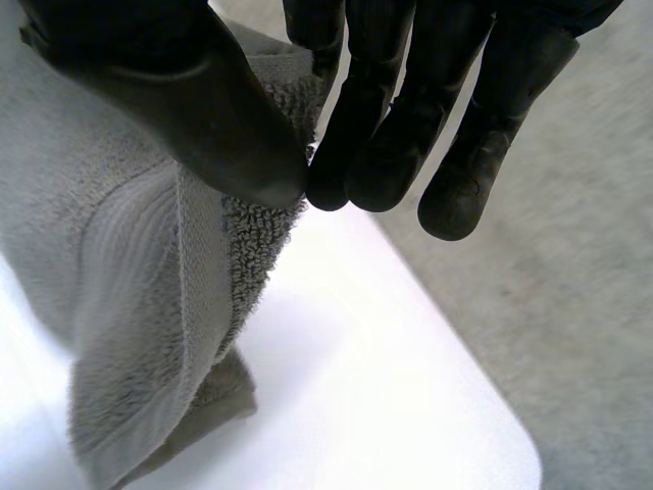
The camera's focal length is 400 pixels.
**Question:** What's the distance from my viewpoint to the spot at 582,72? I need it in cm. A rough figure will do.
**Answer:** 51 centimetres

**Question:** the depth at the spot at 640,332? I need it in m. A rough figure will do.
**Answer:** 0.53 metres

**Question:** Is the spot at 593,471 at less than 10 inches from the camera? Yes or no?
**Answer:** no

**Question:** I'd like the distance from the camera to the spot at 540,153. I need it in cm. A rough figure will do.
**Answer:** 55 centimetres

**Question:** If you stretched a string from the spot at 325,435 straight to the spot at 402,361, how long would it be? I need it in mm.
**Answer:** 180 millimetres

